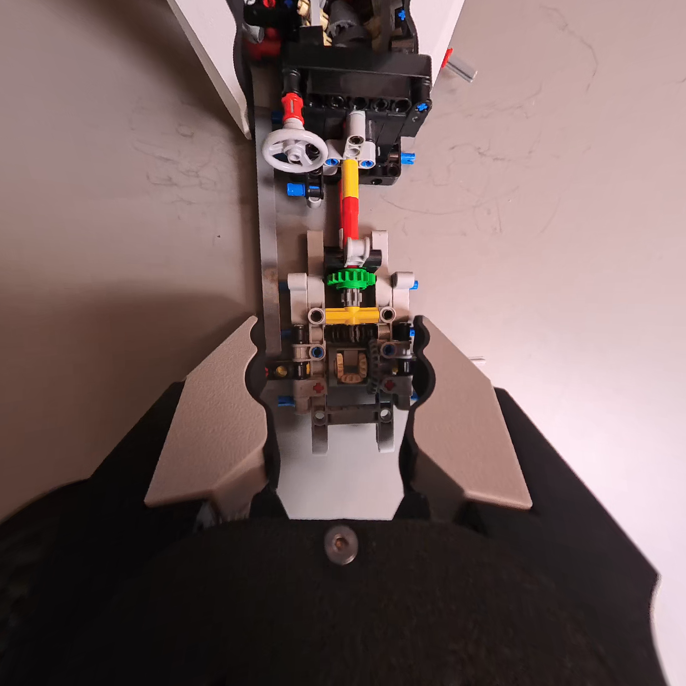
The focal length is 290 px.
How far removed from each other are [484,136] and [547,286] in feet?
0.29

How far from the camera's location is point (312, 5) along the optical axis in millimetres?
111

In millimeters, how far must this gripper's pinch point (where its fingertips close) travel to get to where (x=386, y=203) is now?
64

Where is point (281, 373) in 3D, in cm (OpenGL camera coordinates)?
(-2.9, -1.4, -13.5)

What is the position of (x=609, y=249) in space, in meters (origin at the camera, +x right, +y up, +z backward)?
(0.149, 0.052, -0.161)

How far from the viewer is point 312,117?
11.0cm

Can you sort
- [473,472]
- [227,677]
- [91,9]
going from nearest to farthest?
1. [227,677]
2. [473,472]
3. [91,9]

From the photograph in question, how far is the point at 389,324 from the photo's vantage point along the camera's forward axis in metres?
0.14

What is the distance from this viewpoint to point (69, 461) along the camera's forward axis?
15.2cm

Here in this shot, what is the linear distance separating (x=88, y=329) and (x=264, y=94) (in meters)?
0.15

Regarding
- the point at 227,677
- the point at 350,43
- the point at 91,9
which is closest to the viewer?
the point at 227,677

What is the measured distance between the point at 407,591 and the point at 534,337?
0.16m

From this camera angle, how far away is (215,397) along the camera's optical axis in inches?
3.33

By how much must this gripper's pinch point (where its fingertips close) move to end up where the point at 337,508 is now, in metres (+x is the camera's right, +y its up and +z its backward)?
(-0.003, -0.107, -0.009)

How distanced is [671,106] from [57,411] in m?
0.37

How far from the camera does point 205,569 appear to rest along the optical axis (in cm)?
4.6

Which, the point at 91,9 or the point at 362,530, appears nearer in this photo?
the point at 362,530

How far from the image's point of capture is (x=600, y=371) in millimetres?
165

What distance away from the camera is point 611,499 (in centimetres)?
17.0

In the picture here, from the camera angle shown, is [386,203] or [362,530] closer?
[362,530]

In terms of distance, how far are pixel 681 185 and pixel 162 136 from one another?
0.922ft

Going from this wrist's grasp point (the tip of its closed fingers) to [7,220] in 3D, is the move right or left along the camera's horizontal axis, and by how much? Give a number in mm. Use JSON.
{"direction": "left", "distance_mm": 168}

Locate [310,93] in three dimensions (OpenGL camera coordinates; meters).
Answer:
(-0.011, 0.088, -0.102)

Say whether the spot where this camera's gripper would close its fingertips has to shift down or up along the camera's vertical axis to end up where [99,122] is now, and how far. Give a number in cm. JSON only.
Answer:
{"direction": "up", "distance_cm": 9.6}

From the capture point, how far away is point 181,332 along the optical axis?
152 millimetres

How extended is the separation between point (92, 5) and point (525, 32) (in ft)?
0.72

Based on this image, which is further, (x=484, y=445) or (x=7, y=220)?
(x=7, y=220)
